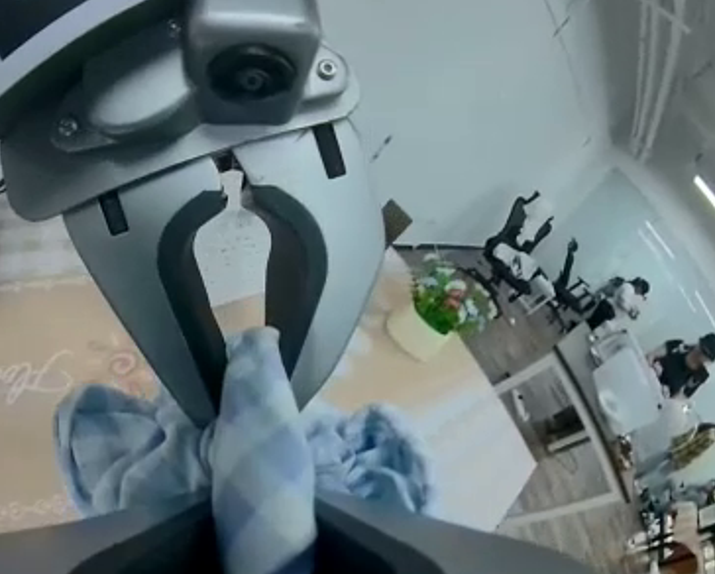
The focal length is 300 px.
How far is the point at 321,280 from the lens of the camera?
9.4 cm

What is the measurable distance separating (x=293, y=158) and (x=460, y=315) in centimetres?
52.9

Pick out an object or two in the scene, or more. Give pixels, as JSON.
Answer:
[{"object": "cloth", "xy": [262, 460]}]

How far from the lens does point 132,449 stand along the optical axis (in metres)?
0.092

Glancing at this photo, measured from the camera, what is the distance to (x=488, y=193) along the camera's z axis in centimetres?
261.0

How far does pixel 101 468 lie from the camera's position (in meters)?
0.083

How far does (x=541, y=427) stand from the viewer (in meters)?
2.140

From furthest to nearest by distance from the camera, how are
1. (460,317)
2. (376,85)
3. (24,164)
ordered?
(376,85), (460,317), (24,164)

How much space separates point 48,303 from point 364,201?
45.5 centimetres

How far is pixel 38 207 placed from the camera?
50 millimetres

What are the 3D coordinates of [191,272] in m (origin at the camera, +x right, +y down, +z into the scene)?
(-0.054, -0.006, 0.088)

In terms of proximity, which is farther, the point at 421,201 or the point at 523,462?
the point at 421,201

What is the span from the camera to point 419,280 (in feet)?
1.950

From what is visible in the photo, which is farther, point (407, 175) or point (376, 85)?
point (407, 175)

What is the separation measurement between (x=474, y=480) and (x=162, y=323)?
59.7cm

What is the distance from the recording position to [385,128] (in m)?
1.530

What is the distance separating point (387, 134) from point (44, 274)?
64.07 inches

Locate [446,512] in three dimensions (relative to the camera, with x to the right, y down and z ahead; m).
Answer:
(0.164, 0.346, 0.404)
